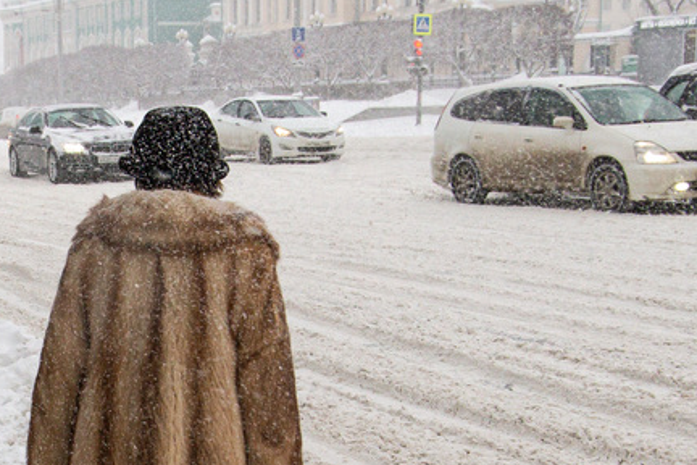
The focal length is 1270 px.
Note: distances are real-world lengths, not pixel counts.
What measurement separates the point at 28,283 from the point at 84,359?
8526mm

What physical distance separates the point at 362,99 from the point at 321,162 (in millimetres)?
24841

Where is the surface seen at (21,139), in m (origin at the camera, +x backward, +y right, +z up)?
(-24.10, -6.16, 1.74)

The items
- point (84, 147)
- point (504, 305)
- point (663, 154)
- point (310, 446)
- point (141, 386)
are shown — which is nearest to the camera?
point (141, 386)

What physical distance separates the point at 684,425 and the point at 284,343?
152 inches

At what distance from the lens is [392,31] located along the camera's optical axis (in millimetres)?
52768

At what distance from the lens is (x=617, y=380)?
6.98 meters

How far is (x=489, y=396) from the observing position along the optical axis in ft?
22.3

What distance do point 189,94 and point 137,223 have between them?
5831 centimetres

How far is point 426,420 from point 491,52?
46206 mm

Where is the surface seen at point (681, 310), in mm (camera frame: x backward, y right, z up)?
(-8764, 2306, -543)

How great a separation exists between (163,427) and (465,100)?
1453cm

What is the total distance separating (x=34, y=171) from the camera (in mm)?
24004

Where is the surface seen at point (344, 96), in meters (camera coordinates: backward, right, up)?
(-51.32, -0.16, 5.41)

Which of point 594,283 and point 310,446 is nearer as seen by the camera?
point 310,446

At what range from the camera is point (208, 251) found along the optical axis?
106 inches

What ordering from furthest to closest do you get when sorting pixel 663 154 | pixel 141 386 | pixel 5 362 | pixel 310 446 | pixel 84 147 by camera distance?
pixel 84 147, pixel 663 154, pixel 5 362, pixel 310 446, pixel 141 386

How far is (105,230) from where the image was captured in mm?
2756

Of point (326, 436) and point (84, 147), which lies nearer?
point (326, 436)

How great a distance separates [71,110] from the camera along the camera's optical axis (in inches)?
950

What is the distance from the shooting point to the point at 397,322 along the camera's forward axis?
8.79 meters

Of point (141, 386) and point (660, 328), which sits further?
point (660, 328)

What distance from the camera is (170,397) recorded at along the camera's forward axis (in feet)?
8.76
